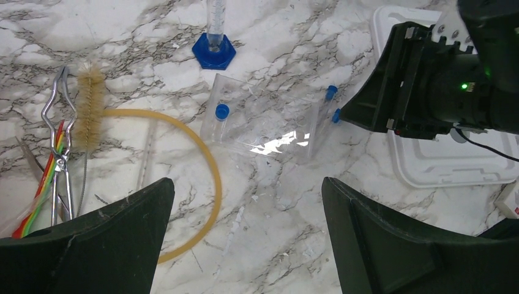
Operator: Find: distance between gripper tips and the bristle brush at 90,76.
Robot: 0.248 m in a straight line.
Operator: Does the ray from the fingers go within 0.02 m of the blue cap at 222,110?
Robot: no
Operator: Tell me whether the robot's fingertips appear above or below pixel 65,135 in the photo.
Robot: The robot's fingertips appear below pixel 65,135 in the photo.
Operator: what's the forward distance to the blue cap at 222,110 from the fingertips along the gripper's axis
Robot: It's 0.111 m.
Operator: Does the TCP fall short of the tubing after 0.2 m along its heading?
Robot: no
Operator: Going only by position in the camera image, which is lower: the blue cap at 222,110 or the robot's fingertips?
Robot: In the camera image, the robot's fingertips appear lower than the blue cap at 222,110.
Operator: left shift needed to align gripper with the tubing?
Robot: yes
